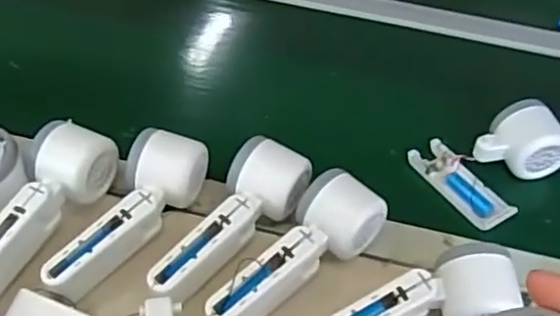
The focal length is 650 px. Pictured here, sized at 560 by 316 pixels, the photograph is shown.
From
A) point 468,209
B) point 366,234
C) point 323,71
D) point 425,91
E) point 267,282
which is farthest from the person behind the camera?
point 323,71

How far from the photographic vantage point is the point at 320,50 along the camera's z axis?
4.067 feet

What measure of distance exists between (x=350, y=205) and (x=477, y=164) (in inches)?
6.55

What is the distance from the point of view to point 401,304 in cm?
46.9

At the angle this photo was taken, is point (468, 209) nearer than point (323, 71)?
Yes

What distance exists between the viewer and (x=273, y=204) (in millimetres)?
530

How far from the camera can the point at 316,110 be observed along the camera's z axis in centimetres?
126.2

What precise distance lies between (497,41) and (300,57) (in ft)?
1.66

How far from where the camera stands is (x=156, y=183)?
1.739ft

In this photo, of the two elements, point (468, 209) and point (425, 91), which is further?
point (425, 91)

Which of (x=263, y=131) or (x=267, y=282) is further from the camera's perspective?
(x=263, y=131)

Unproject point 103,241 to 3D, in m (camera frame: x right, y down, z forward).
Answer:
(-0.134, 0.064, 0.495)

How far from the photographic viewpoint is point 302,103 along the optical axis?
4.205ft

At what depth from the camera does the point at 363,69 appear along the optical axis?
1197 millimetres

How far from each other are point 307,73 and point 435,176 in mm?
684

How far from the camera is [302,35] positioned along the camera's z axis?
1.25m

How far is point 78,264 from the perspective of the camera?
483 mm

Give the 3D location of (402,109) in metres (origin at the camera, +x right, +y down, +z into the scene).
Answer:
(0.218, -0.086, 1.153)

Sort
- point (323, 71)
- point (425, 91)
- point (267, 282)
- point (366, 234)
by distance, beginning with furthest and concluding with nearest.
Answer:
point (323, 71), point (425, 91), point (366, 234), point (267, 282)

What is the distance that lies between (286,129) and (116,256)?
80.5 centimetres

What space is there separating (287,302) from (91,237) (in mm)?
159

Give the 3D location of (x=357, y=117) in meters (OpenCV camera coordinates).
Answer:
(0.145, -0.076, 1.211)

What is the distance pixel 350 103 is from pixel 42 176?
30.42 inches
